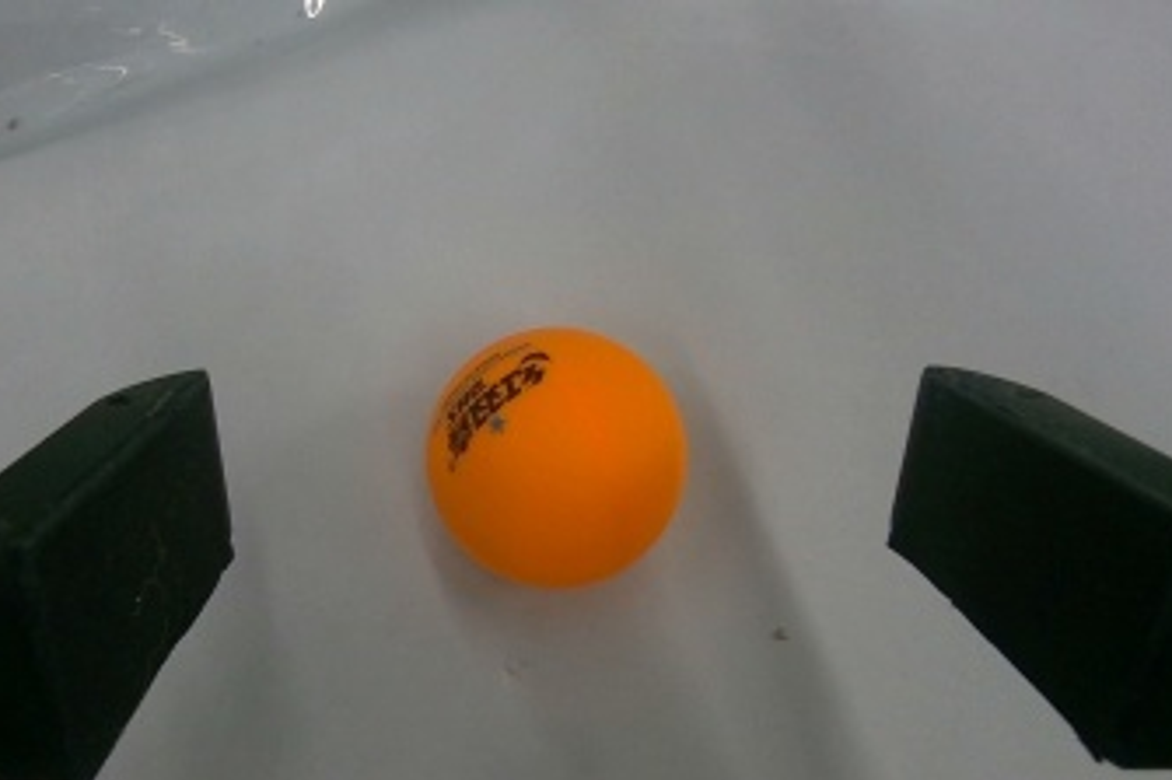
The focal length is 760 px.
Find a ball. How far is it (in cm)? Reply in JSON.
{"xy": [554, 449], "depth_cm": 10.4}
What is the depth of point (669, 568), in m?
0.14
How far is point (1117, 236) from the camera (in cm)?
15.0
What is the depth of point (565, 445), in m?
0.10
